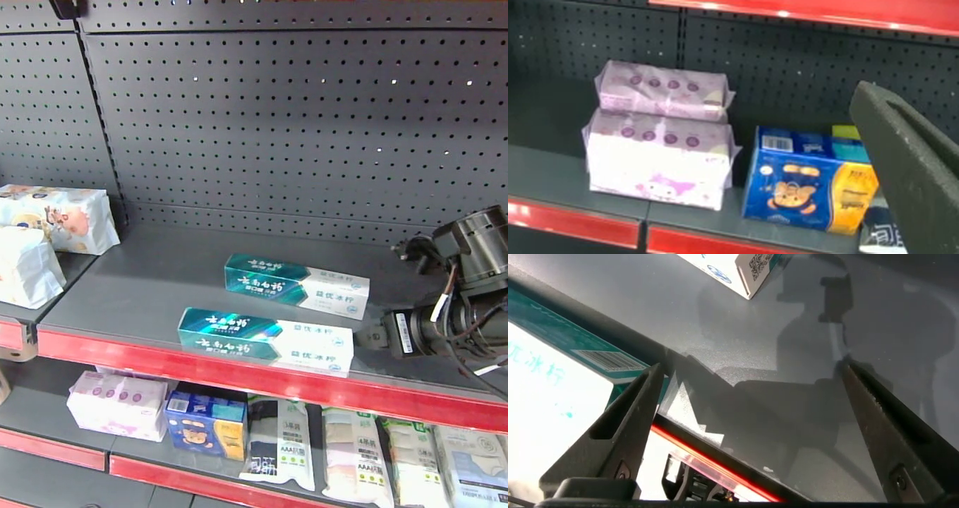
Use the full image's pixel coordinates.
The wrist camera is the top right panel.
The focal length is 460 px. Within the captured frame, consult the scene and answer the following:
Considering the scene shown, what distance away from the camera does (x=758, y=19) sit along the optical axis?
2.491 feet

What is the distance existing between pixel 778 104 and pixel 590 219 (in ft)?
1.304

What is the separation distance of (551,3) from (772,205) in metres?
0.486

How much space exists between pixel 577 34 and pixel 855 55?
466 millimetres

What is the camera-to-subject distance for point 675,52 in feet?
2.612

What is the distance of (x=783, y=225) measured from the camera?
692 mm

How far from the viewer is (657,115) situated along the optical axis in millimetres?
700

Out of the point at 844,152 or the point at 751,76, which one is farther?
the point at 751,76

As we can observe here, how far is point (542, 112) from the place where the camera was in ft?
2.497

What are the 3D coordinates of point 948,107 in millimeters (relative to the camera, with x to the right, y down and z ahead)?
(347, -33, 847)

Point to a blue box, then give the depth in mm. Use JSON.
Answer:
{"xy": [809, 179], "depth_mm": 637}

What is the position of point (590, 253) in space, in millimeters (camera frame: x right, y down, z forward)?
(-304, 269, 948)

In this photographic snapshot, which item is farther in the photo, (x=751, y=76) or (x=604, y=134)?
(x=751, y=76)

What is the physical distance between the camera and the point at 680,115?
70.8 cm

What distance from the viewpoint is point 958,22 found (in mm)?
408

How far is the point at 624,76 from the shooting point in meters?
0.722

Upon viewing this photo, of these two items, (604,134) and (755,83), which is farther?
(755,83)

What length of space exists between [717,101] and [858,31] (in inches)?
9.73
